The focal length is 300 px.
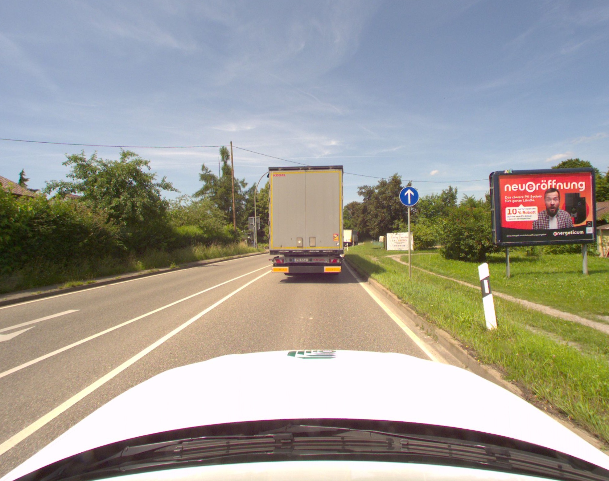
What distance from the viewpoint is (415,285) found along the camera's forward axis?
24.7 feet

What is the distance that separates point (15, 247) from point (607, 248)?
27841mm

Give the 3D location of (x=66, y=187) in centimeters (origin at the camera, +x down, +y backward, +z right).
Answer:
(-269, -1535, -1213)

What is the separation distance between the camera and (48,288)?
30.0 ft

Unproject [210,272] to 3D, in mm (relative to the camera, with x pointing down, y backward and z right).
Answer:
(1484, -14094, -4398)

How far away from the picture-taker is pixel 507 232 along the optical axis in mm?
11235

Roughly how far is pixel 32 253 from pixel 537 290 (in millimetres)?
16124

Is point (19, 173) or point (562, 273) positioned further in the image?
point (19, 173)

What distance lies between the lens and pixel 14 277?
9.05m

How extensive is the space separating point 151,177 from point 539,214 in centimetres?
1912

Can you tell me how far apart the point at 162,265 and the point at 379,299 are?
1327cm

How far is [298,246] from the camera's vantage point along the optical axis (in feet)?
33.4

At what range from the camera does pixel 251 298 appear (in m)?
7.75

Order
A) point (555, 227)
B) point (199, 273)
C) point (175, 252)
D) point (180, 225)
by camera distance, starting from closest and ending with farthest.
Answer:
point (555, 227)
point (199, 273)
point (175, 252)
point (180, 225)

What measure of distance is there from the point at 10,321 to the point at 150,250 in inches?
443

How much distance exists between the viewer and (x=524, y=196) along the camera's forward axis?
11213mm

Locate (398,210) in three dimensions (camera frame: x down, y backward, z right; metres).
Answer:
(-3.43, -34.01, 10.74)

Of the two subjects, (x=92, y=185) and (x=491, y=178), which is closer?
(x=491, y=178)

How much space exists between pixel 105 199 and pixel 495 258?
874 inches

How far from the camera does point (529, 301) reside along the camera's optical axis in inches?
315

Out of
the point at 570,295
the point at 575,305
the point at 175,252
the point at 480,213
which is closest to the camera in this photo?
the point at 575,305

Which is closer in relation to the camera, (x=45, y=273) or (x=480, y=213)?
(x=45, y=273)

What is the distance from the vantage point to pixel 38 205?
10493 millimetres
